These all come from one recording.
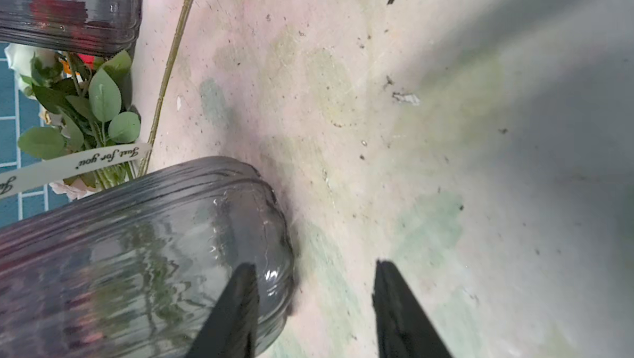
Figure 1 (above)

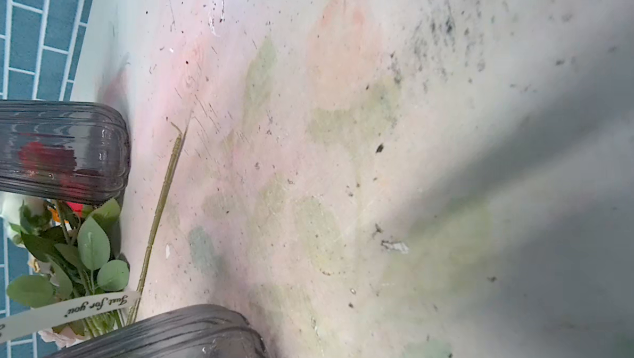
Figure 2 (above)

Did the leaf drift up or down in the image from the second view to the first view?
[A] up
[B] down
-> [A]
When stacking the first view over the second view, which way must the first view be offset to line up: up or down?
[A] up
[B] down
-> [B]
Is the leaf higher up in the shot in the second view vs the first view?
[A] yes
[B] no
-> [B]
